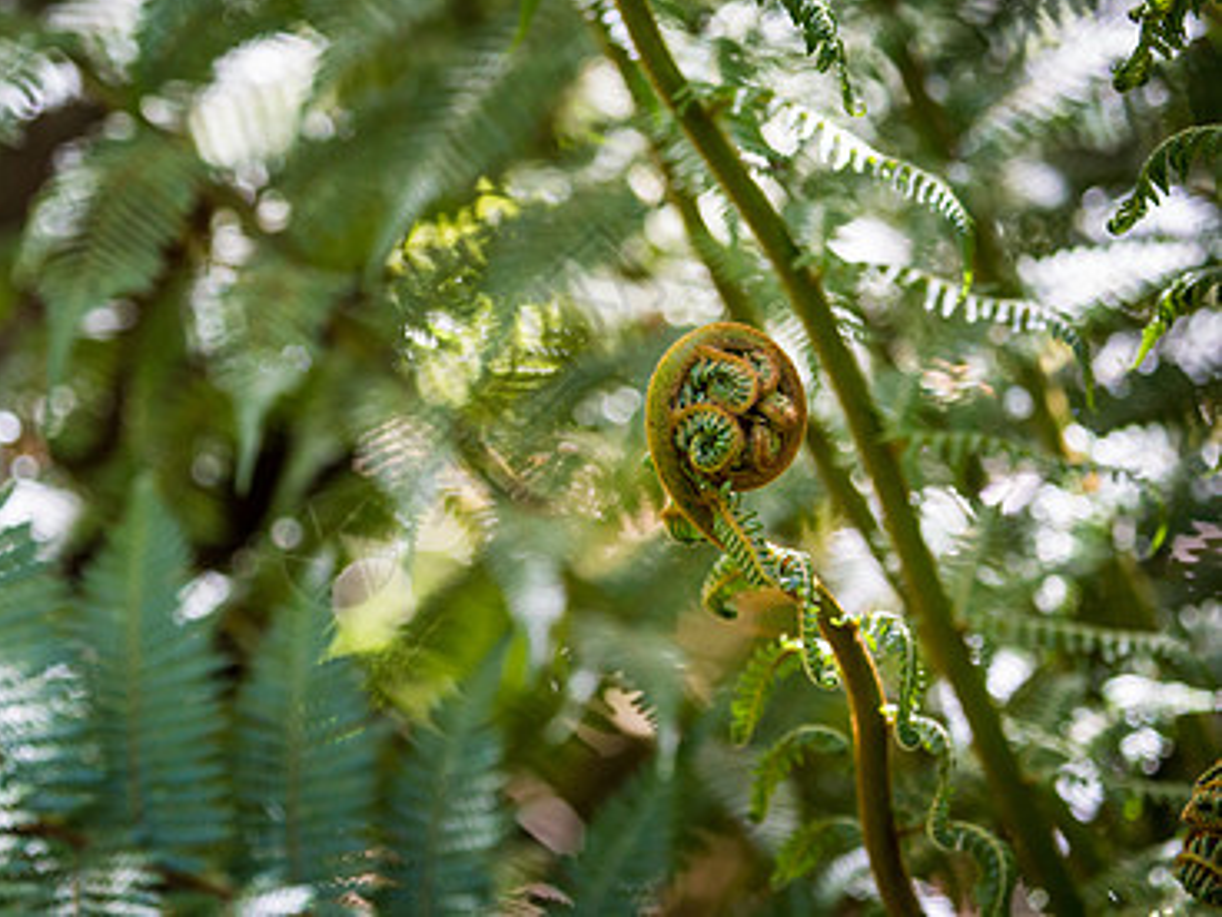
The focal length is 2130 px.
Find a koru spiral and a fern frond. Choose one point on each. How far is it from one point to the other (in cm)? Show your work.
Koru spiral: pixel (722, 413), depth: about 51.2 cm
Fern frond: pixel (154, 692), depth: about 73.8 cm
Difference across the image: about 19.6 cm
Depth difference = 73.8 - 51.2 = 22.6 cm
Straight-line distance = sqrt(difference across the image^2 + depth difference^2) = sqrt(19.6^2 + 22.6^2) = 29.9 cm
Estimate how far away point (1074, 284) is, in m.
0.761
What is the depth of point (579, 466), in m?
0.853
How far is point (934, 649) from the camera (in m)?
0.617
